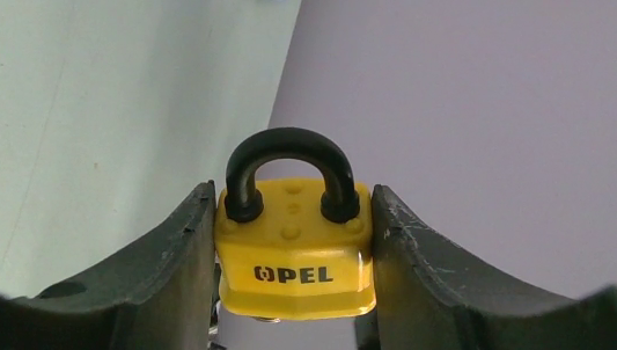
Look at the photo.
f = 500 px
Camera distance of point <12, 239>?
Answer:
36.0 cm
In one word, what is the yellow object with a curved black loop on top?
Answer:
padlock
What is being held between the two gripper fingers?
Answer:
a yellow padlock
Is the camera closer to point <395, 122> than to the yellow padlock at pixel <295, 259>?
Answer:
No
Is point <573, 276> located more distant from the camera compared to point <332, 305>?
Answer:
Yes
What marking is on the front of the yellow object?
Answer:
dark lettering reading "OPEL"
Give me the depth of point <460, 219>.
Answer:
74.9 cm
